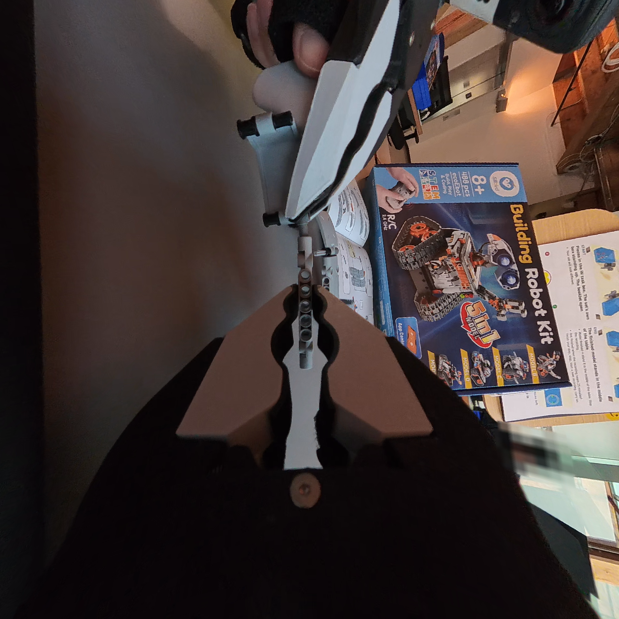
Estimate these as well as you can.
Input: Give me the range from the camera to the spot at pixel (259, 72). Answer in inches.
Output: 8.4 in
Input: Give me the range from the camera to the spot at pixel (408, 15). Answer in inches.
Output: 4.9 in
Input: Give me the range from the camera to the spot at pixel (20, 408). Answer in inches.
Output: 2.6 in
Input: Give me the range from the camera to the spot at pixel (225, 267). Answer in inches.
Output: 6.0 in
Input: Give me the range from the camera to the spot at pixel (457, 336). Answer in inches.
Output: 12.9 in
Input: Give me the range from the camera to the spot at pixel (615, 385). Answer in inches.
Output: 16.1 in
